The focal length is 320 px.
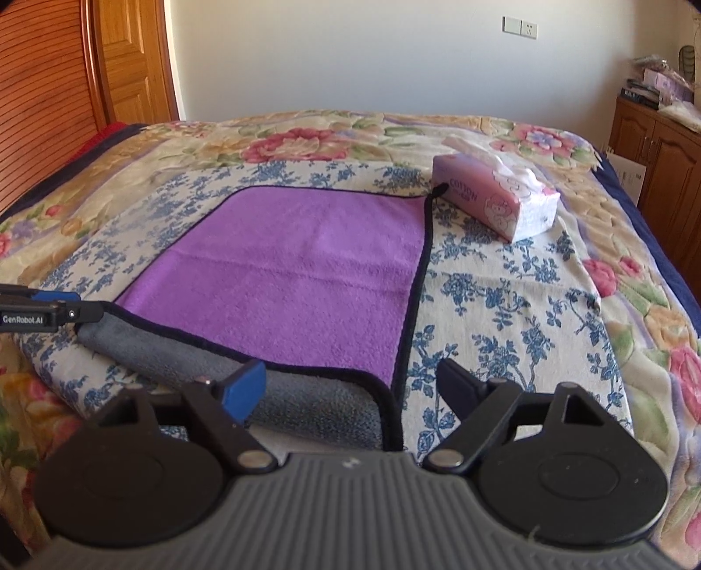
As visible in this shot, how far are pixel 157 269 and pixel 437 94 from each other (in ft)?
5.187

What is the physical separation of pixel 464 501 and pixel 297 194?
0.442 m

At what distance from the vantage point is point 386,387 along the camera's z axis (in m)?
0.178

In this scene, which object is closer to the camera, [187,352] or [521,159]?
[187,352]

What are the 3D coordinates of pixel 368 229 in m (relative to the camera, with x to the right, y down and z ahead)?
(0.018, -0.066, 0.363)

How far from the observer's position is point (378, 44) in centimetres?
128.1

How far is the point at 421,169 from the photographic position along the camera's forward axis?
51.9 centimetres

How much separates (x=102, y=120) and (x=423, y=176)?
106.4 centimetres

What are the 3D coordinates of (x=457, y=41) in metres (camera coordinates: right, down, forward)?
(0.507, -1.185, 1.174)

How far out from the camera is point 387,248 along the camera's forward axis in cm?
33.2

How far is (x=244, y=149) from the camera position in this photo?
715 millimetres

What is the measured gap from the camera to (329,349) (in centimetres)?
23.4

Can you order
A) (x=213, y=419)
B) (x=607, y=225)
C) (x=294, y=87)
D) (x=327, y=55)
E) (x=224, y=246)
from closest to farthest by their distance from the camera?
(x=213, y=419) < (x=224, y=246) < (x=607, y=225) < (x=327, y=55) < (x=294, y=87)

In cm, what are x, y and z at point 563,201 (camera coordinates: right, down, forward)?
(38.4, -15.6, 48.5)

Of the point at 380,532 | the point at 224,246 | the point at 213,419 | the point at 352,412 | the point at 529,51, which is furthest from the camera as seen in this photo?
the point at 529,51

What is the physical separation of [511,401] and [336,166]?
0.504 meters

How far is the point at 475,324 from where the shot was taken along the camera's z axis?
255 millimetres

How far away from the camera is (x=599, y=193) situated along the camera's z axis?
517 millimetres

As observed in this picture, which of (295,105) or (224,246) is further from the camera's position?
(295,105)

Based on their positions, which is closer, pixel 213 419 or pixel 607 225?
pixel 213 419

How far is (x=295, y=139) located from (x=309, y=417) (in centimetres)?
72.7

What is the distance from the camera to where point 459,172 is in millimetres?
381

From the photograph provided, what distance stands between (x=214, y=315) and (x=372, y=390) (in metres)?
0.159
